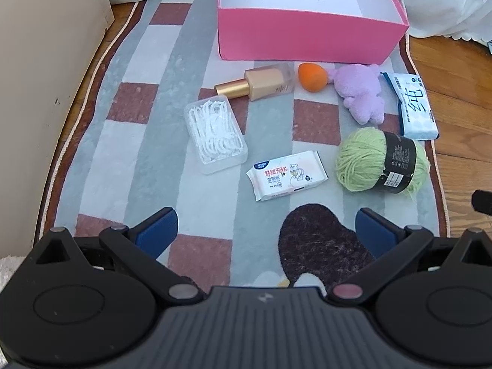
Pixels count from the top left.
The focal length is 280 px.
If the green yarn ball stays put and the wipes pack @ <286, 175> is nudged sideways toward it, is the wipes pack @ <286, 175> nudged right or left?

right

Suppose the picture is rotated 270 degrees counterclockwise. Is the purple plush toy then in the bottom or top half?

bottom

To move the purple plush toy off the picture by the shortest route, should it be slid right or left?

right

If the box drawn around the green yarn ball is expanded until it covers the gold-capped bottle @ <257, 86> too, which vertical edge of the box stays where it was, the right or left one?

right

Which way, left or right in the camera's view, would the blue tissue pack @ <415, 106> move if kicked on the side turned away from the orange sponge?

left

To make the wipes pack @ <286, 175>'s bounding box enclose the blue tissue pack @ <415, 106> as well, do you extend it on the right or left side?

right

